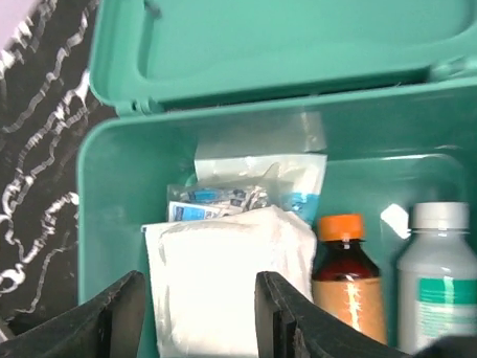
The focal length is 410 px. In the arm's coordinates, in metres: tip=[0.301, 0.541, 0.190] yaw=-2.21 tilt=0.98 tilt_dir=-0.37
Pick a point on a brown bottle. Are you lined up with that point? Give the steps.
Brown bottle: at (346, 275)
Where the gripper would land if lowered vertically: (285, 265)
Offset right in the picture ≈ 0.045 m
Offset up in the picture ≈ -0.005 m
Picture right, in the arm's axes = (cos(yaw), sin(yaw)) = (cos(-2.21), sin(-2.21)) = (-0.597, -0.803)
Picture up, in the arm's axes = (-sin(yaw), cos(yaw)) = (0.803, -0.597)
Move = offset right × picture right + offset up × picture up = 0.045 × (-0.597, -0.803) + (-0.005) × (0.803, -0.597) = (-0.031, -0.033) m
New position = tip + move = (0.301, 0.541) + (-0.031, -0.033) = (0.270, 0.508) m
Distance to move = √((-0.031)² + (-0.033)²) = 0.045 m
Lined up (within 0.02 m)? 0.045 ≥ 0.02, so no
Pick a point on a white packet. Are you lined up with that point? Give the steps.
White packet: at (227, 260)
Where the gripper would land if lowered vertically: (285, 265)
Offset right in the picture ≈ -0.022 m
Offset up in the picture ≈ 0.005 m
Picture right, in the arm's axes = (cos(yaw), sin(yaw)) = (cos(-2.21), sin(-2.21)) = (-0.597, -0.803)
Picture up, in the arm's axes = (-sin(yaw), cos(yaw)) = (0.803, -0.597)
Move = offset right × picture right + offset up × picture up = -0.022 × (-0.597, -0.803) + 0.005 × (0.803, -0.597) = (0.017, 0.015) m
New position = tip + move = (0.301, 0.541) + (0.017, 0.015) = (0.318, 0.556) m
Distance to move = √(0.017² + 0.015²) = 0.023 m
Lined up (within 0.02 m)? 0.023 ≥ 0.02, so no
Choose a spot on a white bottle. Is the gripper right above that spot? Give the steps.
White bottle: at (440, 271)
Where the gripper would land if lowered vertically: (285, 265)
Offset right in the picture ≈ 0.097 m
Offset up in the picture ≈ -0.001 m
Picture right, in the arm's axes = (cos(yaw), sin(yaw)) = (cos(-2.21), sin(-2.21)) = (-0.597, -0.803)
Picture up, in the arm's axes = (-sin(yaw), cos(yaw)) = (0.803, -0.597)
Move = offset right × picture right + offset up × picture up = 0.097 × (-0.597, -0.803) + (-0.001) × (0.803, -0.597) = (-0.059, -0.077) m
New position = tip + move = (0.301, 0.541) + (-0.059, -0.077) = (0.242, 0.464) m
Distance to move = √((-0.059)² + (-0.077)²) = 0.097 m
Lined up (within 0.02 m)? 0.097 ≥ 0.02, so no
